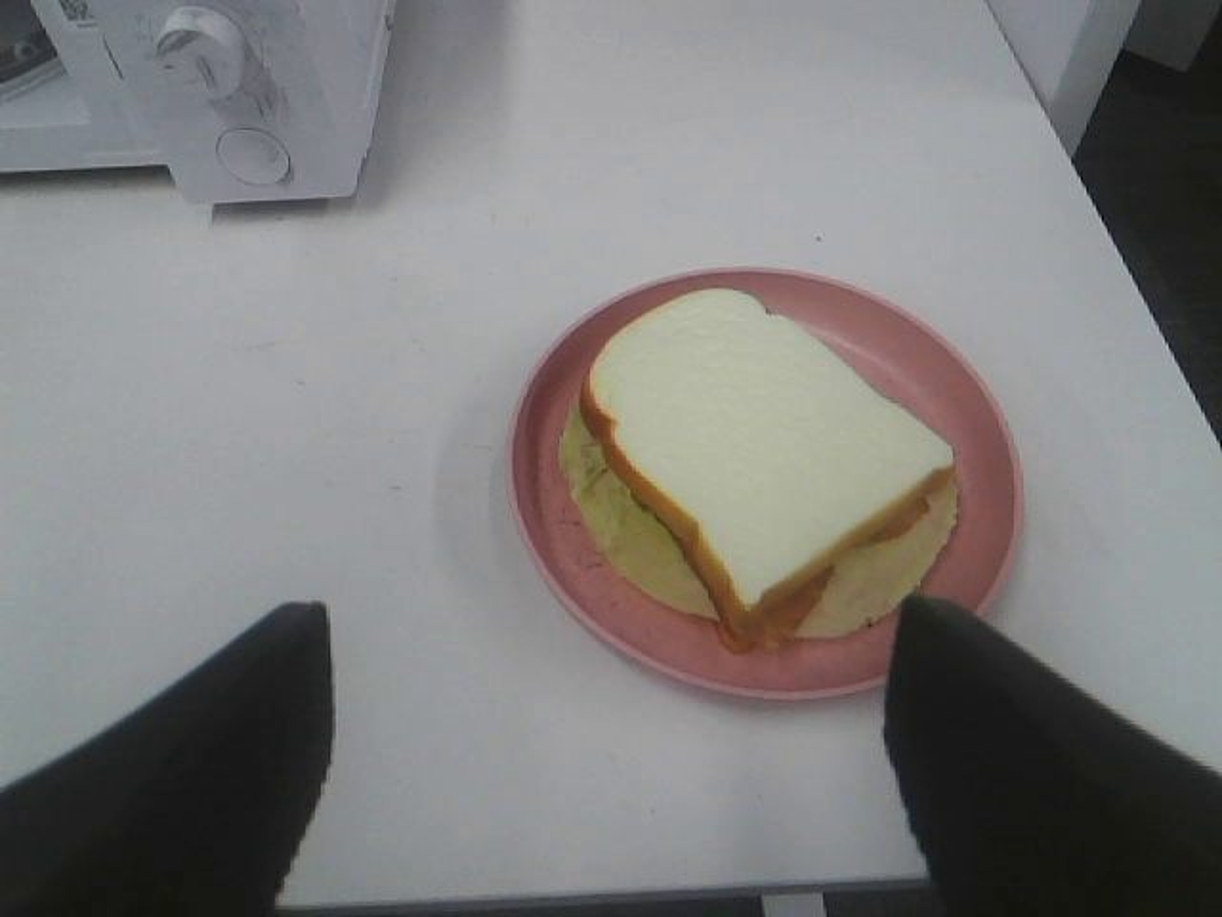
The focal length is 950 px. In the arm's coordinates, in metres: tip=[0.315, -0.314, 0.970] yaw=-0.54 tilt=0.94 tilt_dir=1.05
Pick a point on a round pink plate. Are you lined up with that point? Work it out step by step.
Round pink plate: at (575, 554)
Going straight down, the gripper lands at: (608, 906)
Error right in the picture ~ -0.013 m
Error up in the picture ~ 0.130 m
Picture right, in the arm's axes = (cos(yaw), sin(yaw)) = (cos(-0.54), sin(-0.54)) = (0.858, -0.514)
Picture up, in the arm's axes = (-sin(yaw), cos(yaw)) = (0.514, 0.858)
Move = error right * picture right + error up * picture up = -0.013 * (0.858, -0.514) + 0.130 * (0.514, 0.858) = (0.056, 0.118) m
Goal = tip + move = (0.315, -0.314) + (0.056, 0.118) = (0.371, -0.196) m
Length of the move = sqrt(0.056**2 + 0.118**2) = 0.131 m
Lined up (within 0.02 m)? 0.131 >= 0.02, so no
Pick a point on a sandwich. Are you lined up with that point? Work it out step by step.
Sandwich: at (764, 449)
Going straight down, the gripper lands at: (608, 906)
Error right in the picture ~ 0.061 m
Error up in the picture ~ 0.152 m
Picture right, in the arm's axes = (cos(yaw), sin(yaw)) = (cos(-0.54), sin(-0.54)) = (0.858, -0.514)
Picture up, in the arm's axes = (-sin(yaw), cos(yaw)) = (0.514, 0.858)
Move = error right * picture right + error up * picture up = 0.061 * (0.858, -0.514) + 0.152 * (0.514, 0.858) = (0.130, 0.099) m
Goal = tip + move = (0.315, -0.314) + (0.130, 0.099) = (0.445, -0.215) m
Length of the move = sqrt(0.130**2 + 0.099**2) = 0.163 m
Lined up (within 0.02 m)? 0.163 >= 0.02, so no
